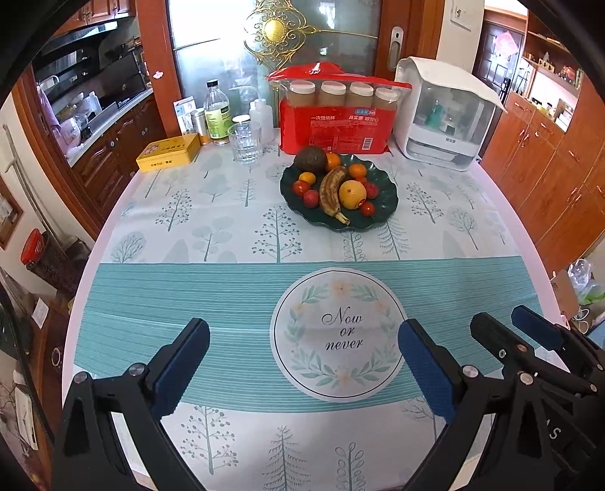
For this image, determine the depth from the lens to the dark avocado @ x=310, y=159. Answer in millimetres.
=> 450 mm.
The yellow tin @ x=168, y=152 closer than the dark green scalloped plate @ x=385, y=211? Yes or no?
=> No.
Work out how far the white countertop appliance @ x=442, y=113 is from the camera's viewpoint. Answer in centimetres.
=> 43.5 cm.
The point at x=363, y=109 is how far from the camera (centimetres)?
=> 43.9 cm.
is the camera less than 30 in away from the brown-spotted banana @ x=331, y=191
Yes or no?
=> Yes.
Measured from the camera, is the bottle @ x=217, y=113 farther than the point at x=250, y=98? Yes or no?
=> No.
